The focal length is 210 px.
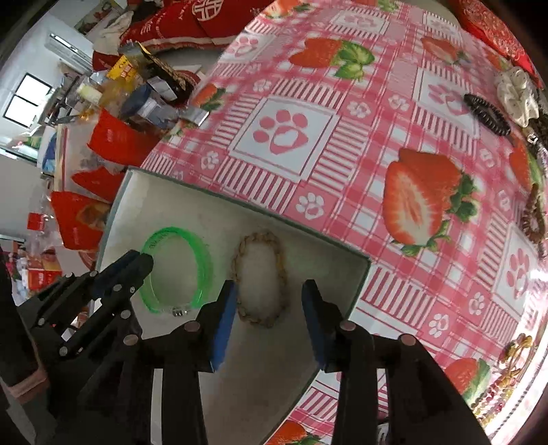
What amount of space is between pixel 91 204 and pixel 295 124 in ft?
1.602

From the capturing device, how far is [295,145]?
0.496 ft

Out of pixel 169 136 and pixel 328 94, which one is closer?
pixel 328 94

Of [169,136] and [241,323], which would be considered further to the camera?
[169,136]

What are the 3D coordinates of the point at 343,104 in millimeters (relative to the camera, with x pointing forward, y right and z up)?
(144, 63, 108)

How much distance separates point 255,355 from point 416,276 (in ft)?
0.410

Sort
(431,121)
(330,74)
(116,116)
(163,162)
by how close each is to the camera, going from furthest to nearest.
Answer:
(116,116)
(163,162)
(330,74)
(431,121)

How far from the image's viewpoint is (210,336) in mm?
76

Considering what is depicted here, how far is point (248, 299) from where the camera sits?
14.0 cm

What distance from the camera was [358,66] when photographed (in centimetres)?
14.5

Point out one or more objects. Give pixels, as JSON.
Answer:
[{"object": "green bangle", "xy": [201, 260]}, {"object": "braided rope bracelet", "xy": [255, 240]}]

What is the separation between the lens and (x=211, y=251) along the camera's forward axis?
153mm

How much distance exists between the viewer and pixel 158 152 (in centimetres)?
20.2

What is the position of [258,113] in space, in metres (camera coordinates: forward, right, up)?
(0.167, -0.009, 0.108)

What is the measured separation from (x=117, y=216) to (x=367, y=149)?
22.6 cm

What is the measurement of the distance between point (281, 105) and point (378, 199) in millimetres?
114

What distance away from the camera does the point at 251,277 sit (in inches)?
5.56

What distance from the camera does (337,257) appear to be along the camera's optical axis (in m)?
0.126
